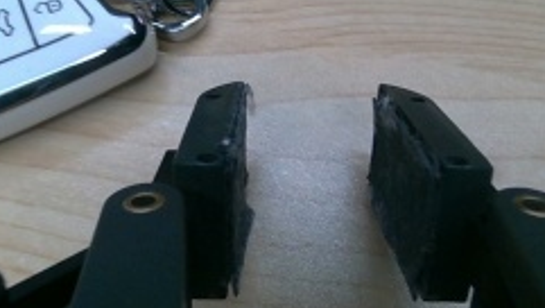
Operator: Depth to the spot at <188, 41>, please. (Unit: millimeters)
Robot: 131 millimeters
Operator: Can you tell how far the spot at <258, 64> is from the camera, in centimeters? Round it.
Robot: 13 centimeters
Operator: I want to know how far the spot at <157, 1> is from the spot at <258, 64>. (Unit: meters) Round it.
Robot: 0.03 meters
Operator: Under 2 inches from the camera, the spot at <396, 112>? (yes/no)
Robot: no
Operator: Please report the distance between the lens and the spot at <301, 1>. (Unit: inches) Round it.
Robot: 5 inches
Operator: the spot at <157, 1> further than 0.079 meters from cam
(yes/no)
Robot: yes
